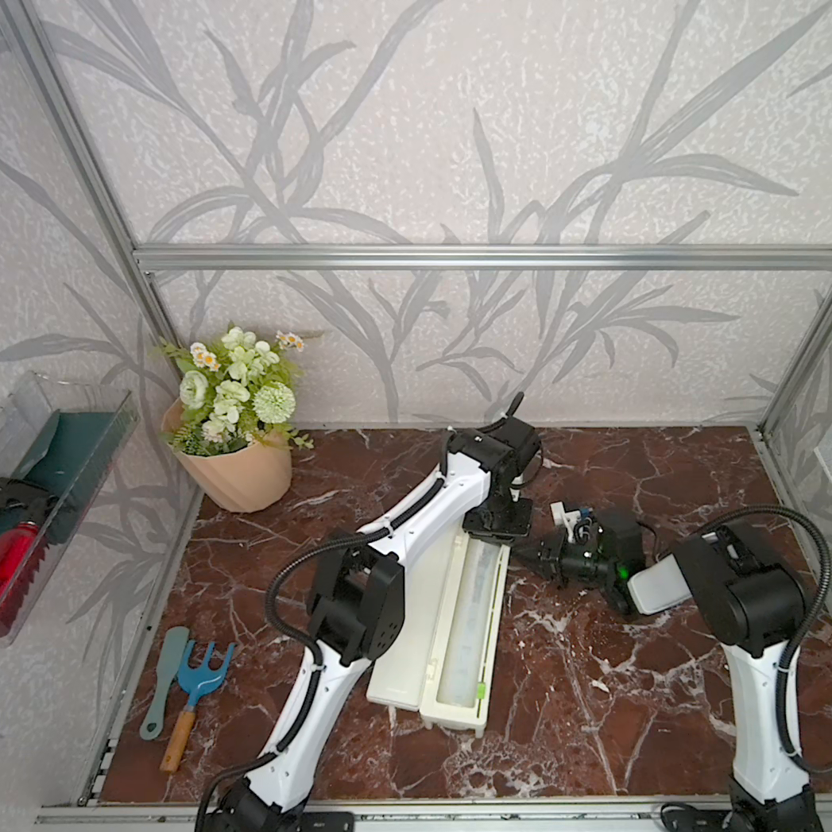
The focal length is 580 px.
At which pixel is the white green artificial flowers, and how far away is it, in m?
(259, 376), 0.887 m
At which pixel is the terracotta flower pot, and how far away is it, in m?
(261, 472), 0.971 m
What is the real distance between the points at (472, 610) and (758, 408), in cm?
79.0
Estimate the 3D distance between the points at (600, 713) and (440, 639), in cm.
26.0
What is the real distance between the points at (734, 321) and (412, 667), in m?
0.845
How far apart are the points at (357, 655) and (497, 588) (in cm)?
34.0
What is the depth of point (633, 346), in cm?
113.1
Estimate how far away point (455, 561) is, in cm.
93.8
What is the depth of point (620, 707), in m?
0.867
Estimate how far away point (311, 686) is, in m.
0.629
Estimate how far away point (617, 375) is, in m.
1.188
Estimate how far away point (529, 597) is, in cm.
98.2
